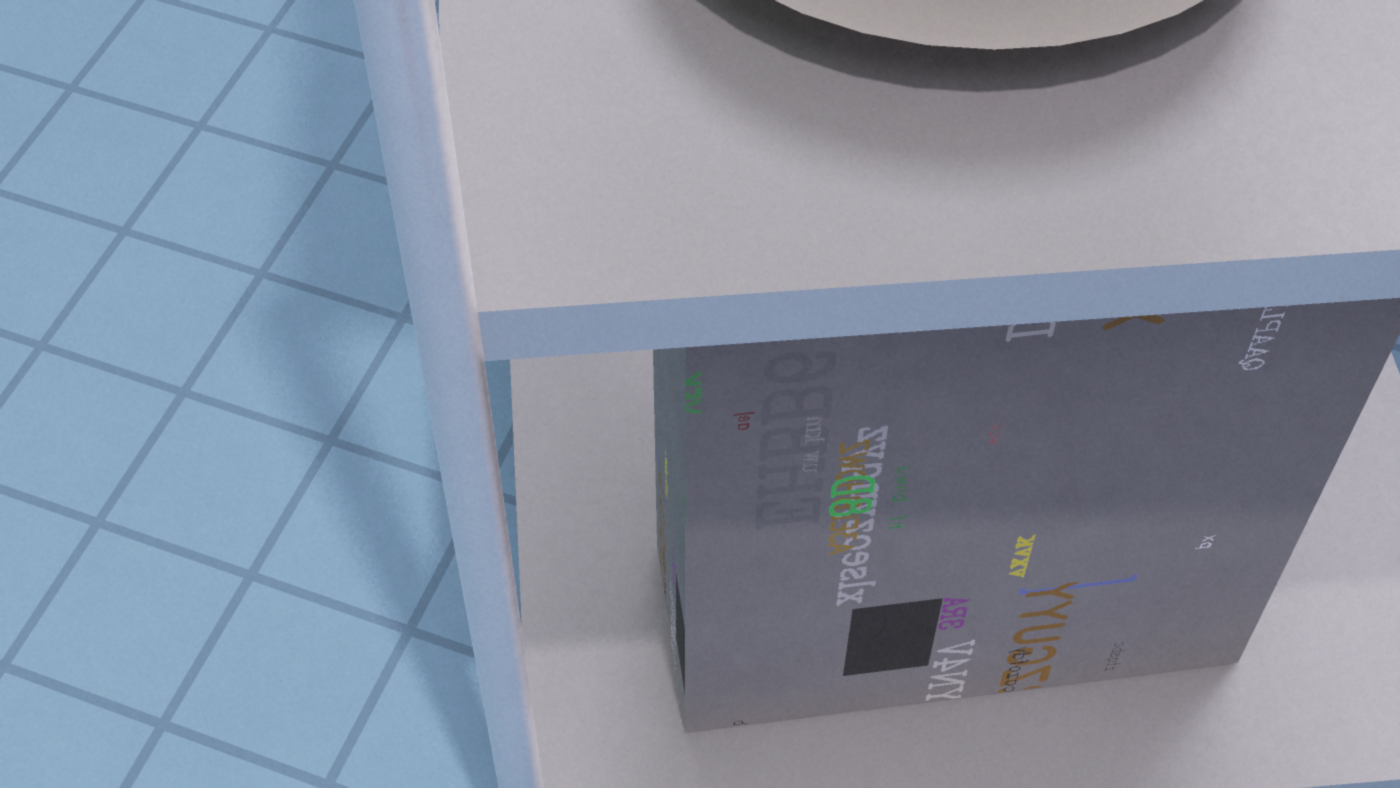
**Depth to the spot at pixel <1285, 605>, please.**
598 mm

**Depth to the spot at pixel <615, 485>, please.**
623 mm

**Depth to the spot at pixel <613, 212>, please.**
364 mm

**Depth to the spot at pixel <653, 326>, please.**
358 mm

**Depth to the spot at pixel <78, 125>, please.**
734 mm

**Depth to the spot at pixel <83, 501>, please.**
635 mm

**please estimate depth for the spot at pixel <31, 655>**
602 mm

